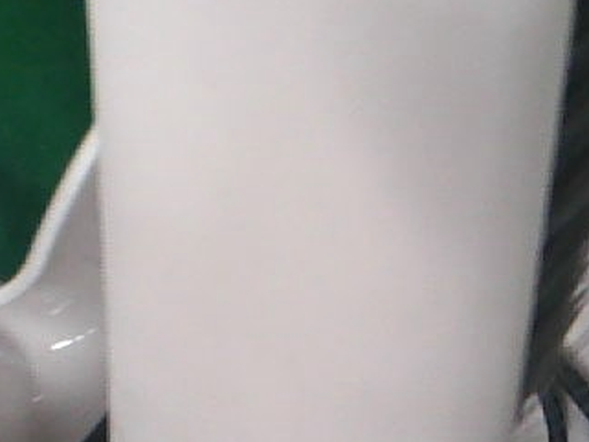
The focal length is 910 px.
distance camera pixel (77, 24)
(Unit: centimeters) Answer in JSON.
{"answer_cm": 24}
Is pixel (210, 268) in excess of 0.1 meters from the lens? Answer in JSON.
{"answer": false}
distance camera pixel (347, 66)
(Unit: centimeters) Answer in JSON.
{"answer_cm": 7}
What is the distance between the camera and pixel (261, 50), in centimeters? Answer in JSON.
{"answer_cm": 7}
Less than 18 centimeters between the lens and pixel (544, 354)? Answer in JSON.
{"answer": true}
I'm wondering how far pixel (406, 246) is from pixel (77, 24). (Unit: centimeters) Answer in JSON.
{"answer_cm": 19}
